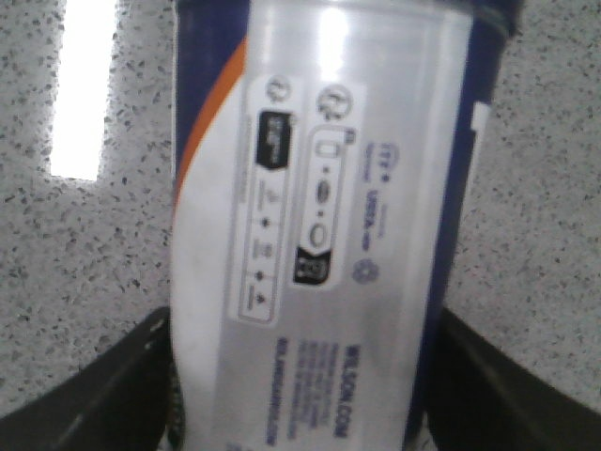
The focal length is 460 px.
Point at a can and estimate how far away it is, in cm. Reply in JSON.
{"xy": [331, 116], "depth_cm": 6.8}
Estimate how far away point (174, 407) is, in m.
0.07
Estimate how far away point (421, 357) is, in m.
0.08
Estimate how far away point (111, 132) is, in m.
0.16
